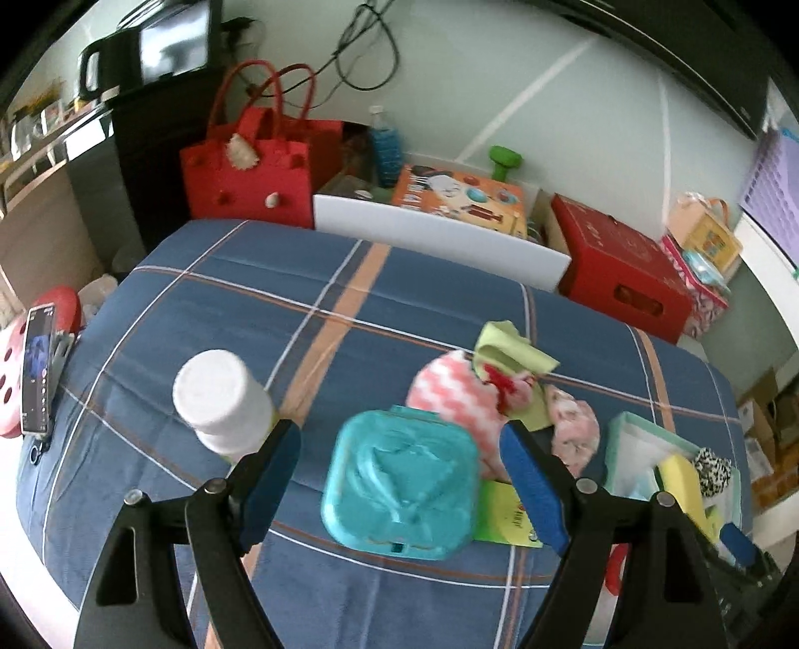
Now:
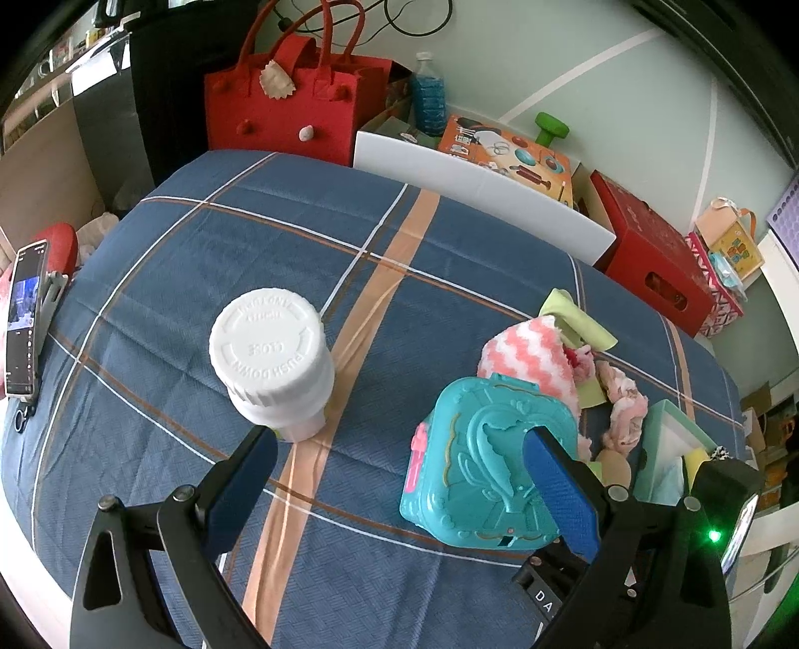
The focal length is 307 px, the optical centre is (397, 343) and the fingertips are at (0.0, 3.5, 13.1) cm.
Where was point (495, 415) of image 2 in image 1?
[384, 440]
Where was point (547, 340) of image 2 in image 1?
[457, 372]
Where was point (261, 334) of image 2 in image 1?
[206, 383]
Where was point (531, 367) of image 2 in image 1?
[444, 398]
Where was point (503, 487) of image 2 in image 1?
[390, 500]
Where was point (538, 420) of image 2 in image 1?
[427, 444]
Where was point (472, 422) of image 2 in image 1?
[362, 446]
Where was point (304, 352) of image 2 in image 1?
[233, 395]
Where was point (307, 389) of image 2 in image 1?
[241, 424]
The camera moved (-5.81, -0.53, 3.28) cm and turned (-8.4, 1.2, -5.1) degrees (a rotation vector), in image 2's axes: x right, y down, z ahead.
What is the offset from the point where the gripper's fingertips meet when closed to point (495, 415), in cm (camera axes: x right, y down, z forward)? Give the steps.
Match in image 1: (384, 440)
Lens distortion: small
With the camera's turn undone = (384, 440) rotated by (8.4, -1.2, 5.1) degrees = (372, 391)
Parallax in x = 372 - 495 = -123 px
Pixels from centre = 372 - 397 = -25 px
Depth = (focal length · move right - pixels from centre · move ahead) / parallax = (307 · (-5.81) - (-25) · 3.28) / (-123) = (-1783.67 - (-82)) / (-123) = -1701.67 / (-123) = 13.8 cm
Right of the camera ≈ 4.6 cm
Down from the camera ≈ 3.4 cm
From the fingertips = (right, down, depth) - fingertips = (4.6, 3.4, 13.8) - (0.0, 3.5, 13.1) = (4.6, -0.1, 0.7) cm
Would closing now pinch that exact spot? maybe
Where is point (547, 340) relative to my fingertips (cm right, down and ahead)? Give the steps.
Match in image 1: (457, 372)
Lens distortion: too large to triangulate
Depth by eye ≈ 17.5 cm
Right of the camera ≈ 9.3 cm
Down from the camera ≈ -0.2 cm
From the fingertips = (right, down, depth) - fingertips = (9.3, -0.2, 17.5) - (0.0, 3.5, 13.1) = (9.3, -3.7, 4.4) cm
Would closing now pinch that exact spot? no
